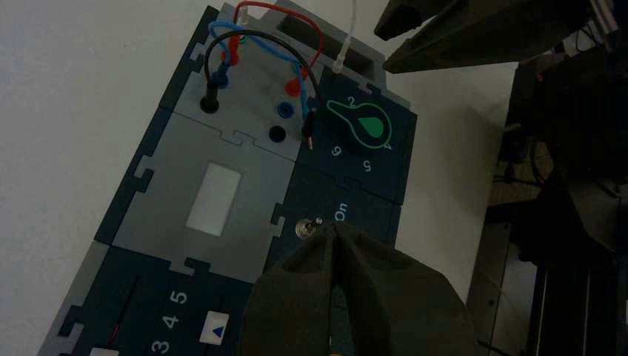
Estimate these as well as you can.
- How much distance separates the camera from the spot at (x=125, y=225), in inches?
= 8
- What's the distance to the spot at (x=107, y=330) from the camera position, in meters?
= 0.19
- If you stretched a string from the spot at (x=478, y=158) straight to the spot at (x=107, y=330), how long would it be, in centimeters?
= 48
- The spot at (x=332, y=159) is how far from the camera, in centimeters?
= 27
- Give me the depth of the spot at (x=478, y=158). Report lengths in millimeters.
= 476
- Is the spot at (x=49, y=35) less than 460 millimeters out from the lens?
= Yes
